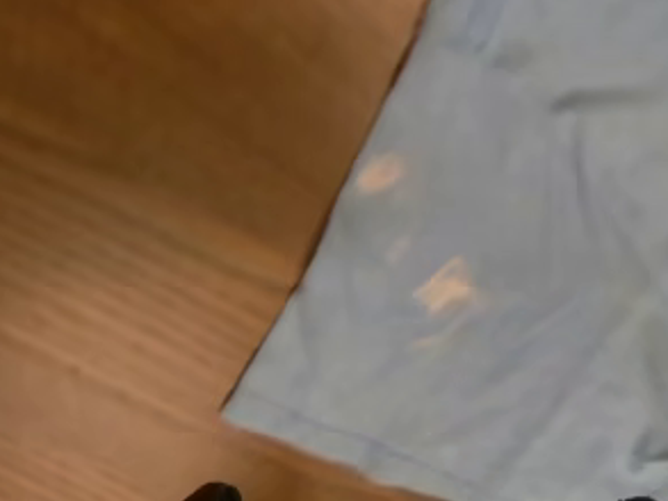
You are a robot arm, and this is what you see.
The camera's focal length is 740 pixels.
The camera is separated from the spot at (x=331, y=397) by 305 millimeters.
Straight-line distance, the spot at (x=322, y=53) to the spot at (x=473, y=479): 190 millimeters.
The camera is separated from the spot at (x=473, y=479) by 319 millimeters.
The Euclidean distance from the spot at (x=331, y=397) to the spot at (x=74, y=379) measures 99 millimeters.
